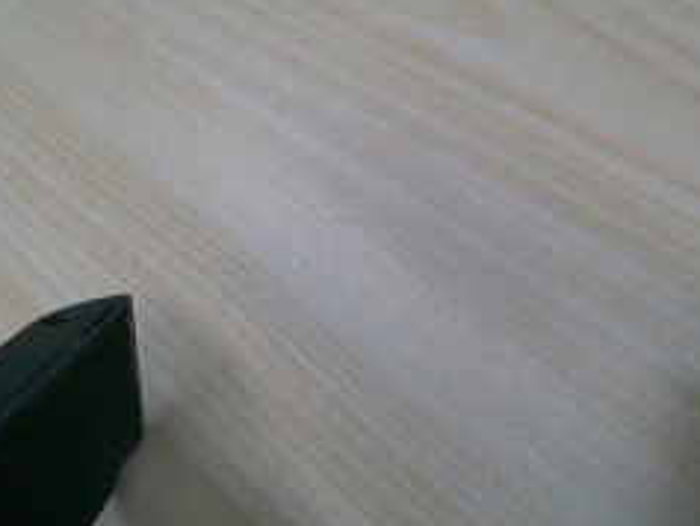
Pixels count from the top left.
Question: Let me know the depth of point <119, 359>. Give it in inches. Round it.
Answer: 3 in

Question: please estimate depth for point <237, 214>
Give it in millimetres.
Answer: 118 mm

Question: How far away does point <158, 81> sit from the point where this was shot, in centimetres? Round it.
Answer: 13 cm

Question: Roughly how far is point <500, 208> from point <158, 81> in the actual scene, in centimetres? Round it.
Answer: 7 cm

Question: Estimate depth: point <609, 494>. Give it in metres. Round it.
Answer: 0.09 m

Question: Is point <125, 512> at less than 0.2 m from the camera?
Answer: yes

